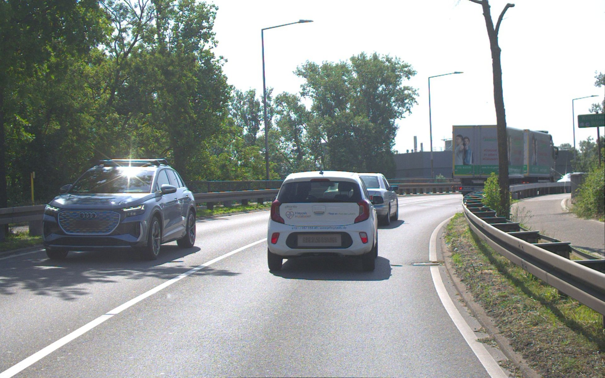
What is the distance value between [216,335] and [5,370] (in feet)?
7.59

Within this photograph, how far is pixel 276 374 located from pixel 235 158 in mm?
45833

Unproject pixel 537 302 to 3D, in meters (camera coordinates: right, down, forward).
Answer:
(2.38, 1.17, 10.84)

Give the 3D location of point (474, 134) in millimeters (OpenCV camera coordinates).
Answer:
(8616, -2525, 53508)

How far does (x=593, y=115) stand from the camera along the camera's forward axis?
90.9ft

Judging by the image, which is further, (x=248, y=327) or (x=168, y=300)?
(x=168, y=300)

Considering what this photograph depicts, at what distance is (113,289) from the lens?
45.0 ft

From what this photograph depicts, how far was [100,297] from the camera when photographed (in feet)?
41.8

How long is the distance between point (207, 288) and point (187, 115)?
82.8ft

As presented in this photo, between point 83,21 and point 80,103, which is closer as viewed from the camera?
point 83,21

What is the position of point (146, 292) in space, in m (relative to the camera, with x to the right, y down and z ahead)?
(-1.90, 1.31, 13.28)

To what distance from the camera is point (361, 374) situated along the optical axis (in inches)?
321

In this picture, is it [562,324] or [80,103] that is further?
[80,103]

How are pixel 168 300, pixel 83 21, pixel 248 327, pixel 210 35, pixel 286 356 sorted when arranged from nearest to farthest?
pixel 286 356, pixel 248 327, pixel 168 300, pixel 83 21, pixel 210 35

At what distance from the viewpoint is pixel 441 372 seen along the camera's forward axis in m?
8.23

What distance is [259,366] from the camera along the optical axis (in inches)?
327

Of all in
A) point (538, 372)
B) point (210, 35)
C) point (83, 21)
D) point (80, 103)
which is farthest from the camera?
point (210, 35)

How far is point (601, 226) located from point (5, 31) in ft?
42.5

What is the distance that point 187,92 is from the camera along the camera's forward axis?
38.3 m

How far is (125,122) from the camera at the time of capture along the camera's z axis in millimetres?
40483

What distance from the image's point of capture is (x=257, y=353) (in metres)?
8.98

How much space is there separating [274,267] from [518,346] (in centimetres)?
682

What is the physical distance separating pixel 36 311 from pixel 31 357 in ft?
9.46
